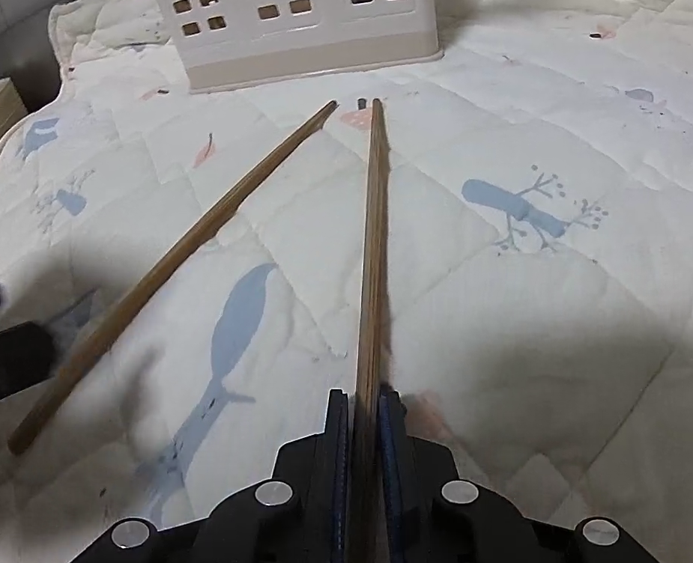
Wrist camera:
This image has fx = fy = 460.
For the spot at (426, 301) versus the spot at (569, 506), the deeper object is the spot at (426, 301).
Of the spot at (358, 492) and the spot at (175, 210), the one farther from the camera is the spot at (175, 210).
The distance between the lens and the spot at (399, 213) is 184 millimetres.
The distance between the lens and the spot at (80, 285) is 195 millimetres.
